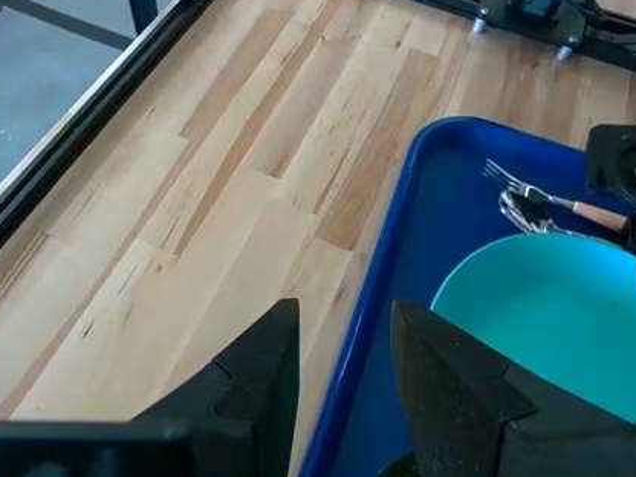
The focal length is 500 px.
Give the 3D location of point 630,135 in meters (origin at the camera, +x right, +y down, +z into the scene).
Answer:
(0.233, -0.077, 0.372)

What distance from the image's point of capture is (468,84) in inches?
22.39

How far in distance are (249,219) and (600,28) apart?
50.2cm

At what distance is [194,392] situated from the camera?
6.5cm

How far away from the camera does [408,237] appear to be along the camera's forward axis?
0.457 m

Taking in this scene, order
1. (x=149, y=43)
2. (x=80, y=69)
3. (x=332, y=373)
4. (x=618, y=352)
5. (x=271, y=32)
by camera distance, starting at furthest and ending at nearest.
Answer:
(x=80, y=69) > (x=271, y=32) > (x=149, y=43) > (x=618, y=352) > (x=332, y=373)

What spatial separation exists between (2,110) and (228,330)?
1650mm

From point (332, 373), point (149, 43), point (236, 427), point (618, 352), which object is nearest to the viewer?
point (236, 427)

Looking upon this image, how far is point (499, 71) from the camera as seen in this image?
1.922 feet

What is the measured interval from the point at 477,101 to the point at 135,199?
381 millimetres

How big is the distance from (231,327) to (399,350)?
31.6 centimetres

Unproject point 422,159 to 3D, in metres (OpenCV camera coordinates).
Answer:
(0.104, -0.078, 0.495)

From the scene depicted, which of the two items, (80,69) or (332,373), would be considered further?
(80,69)

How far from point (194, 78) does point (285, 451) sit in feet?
1.676

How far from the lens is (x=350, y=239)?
452 mm

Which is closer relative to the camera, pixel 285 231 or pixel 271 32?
pixel 285 231

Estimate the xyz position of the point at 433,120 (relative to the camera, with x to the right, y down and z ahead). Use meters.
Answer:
(0.124, -0.128, 0.536)

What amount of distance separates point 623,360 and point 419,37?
41.5cm

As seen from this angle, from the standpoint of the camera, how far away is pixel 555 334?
1.373 feet

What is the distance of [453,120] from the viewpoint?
50.6 cm

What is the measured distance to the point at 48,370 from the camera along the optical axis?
36.8cm

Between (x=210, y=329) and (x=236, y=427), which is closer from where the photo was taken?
(x=236, y=427)

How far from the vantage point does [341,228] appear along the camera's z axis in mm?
456
